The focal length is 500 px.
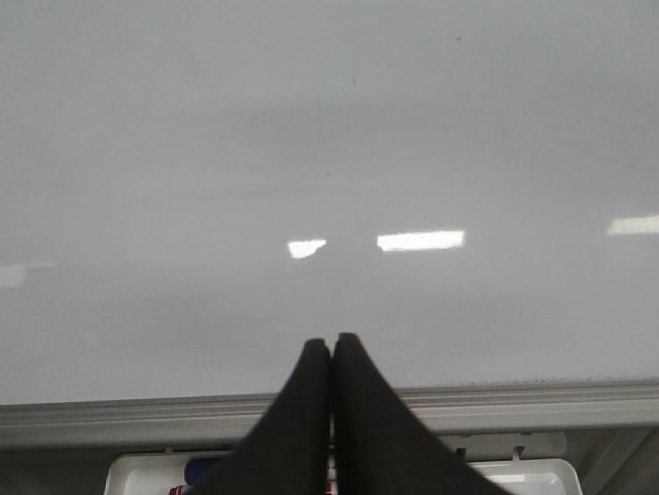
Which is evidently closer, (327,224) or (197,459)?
(327,224)

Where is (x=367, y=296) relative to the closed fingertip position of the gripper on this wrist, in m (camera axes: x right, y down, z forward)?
(0.014, -0.006, 0.097)

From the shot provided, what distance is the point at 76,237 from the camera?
0.21 meters

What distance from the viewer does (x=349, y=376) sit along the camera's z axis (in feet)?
0.30

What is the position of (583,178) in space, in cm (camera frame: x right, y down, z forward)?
(10.5, -2.4, 21.3)

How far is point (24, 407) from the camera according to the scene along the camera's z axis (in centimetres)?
21.1

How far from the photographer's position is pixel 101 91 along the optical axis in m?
0.21

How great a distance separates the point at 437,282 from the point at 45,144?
0.567 feet

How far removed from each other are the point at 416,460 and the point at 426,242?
15.1 cm

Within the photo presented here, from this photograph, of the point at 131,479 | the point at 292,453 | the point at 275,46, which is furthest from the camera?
the point at 131,479

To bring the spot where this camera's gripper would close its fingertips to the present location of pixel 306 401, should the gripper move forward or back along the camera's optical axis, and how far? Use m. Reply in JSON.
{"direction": "back", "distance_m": 0.034}

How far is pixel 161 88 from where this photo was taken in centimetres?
20.8

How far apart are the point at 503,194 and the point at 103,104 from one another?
6.69 inches

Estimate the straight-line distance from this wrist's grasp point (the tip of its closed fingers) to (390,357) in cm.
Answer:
10.3

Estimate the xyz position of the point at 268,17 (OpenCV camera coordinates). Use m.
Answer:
(-0.027, -0.089, 0.206)

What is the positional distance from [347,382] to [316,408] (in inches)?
0.42

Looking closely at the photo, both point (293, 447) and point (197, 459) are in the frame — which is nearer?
point (293, 447)

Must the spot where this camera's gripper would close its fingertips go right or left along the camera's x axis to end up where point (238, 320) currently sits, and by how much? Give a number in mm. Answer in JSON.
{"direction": "left", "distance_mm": 41}

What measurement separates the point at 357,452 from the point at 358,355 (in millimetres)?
32

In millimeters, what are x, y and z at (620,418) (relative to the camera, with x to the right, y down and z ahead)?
(116, 73, 206)

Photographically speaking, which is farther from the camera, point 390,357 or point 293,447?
point 390,357

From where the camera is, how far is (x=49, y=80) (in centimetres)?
20.9

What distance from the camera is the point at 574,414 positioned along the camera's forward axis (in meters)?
0.21

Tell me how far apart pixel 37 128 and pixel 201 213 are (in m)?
0.07

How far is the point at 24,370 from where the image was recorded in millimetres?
216

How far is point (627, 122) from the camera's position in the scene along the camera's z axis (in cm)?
21.1

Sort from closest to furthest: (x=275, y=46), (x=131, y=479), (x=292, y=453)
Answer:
(x=292, y=453), (x=275, y=46), (x=131, y=479)
